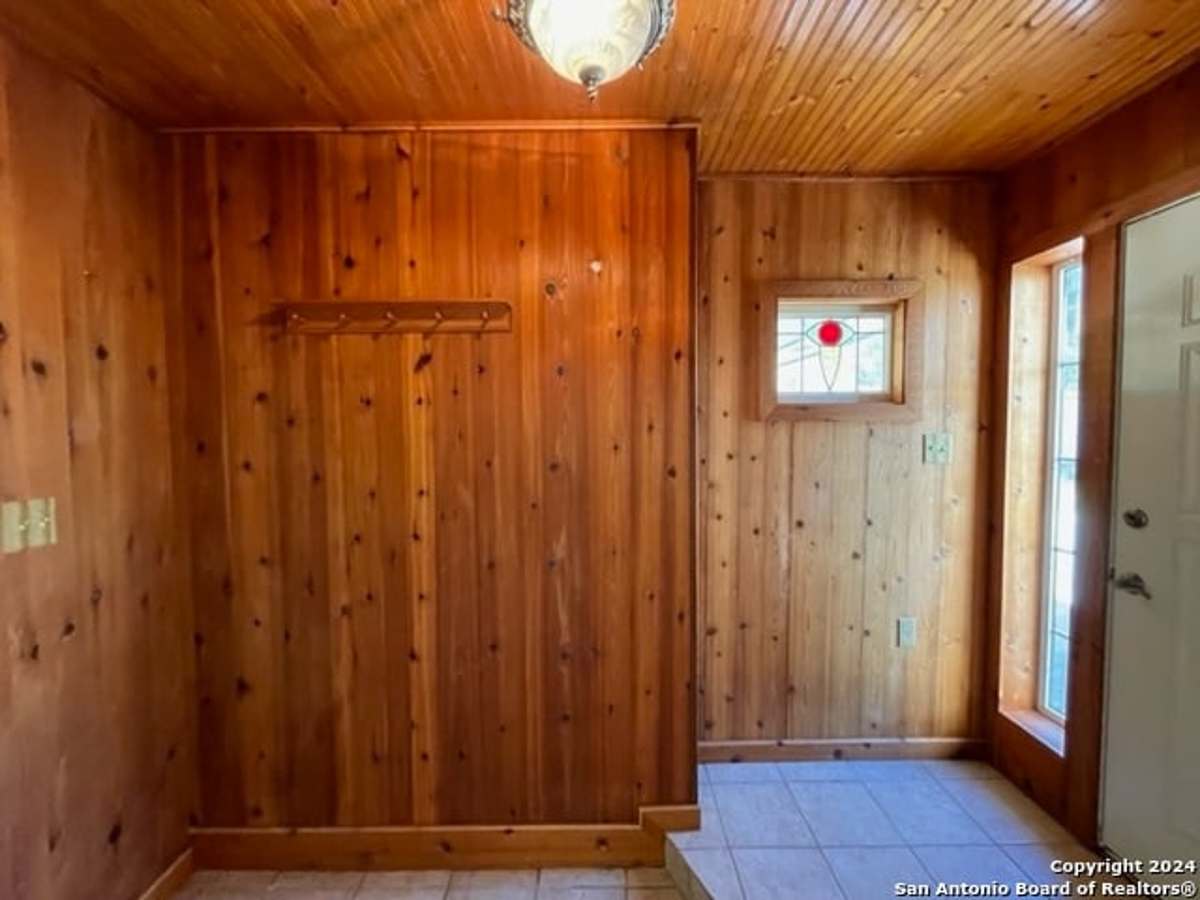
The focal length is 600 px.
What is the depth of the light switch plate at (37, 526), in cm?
153.7
